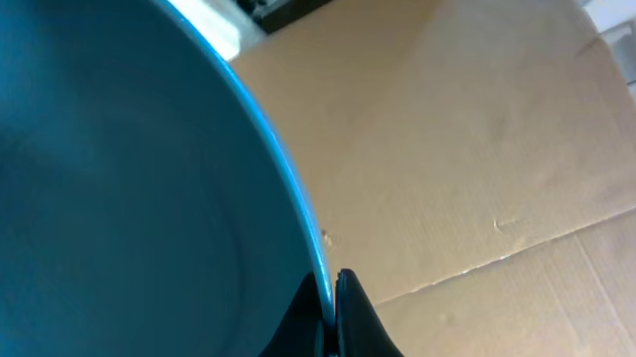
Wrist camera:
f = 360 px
Q1. From where this photo was taken, how far away is pixel x=593, y=146?
A1. ~16.8 inches

Q2. Find the distance between pixel x=33, y=221 and the camera.
A2. ~5.6 inches

Q3. I want to know how far pixel x=377, y=138 is from the camera.
A3. ~18.8 inches

